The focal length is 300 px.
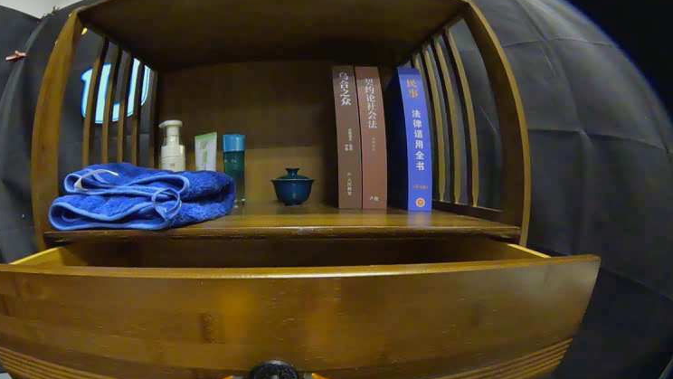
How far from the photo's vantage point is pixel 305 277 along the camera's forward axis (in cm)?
13.0

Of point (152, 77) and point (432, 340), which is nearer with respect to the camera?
point (432, 340)

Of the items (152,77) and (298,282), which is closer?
(298,282)

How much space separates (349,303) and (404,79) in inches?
16.60

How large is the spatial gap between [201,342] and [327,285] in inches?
2.86

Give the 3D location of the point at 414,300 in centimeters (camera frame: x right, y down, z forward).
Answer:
(4.3, 6.2, 13.9)

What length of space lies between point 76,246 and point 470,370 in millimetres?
398

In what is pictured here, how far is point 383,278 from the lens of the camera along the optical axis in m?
0.137

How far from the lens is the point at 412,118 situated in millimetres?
437

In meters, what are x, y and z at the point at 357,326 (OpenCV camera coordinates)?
(0.013, 0.076, 0.132)

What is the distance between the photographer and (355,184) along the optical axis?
1.445 ft

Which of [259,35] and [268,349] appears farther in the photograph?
[259,35]

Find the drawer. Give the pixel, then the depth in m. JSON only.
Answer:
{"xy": [278, 326], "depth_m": 0.125}

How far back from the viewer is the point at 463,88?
1.254 ft

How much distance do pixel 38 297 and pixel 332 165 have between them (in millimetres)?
540

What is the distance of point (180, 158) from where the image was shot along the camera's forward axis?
1.485ft

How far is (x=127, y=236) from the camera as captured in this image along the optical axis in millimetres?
214

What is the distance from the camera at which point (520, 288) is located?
153 millimetres
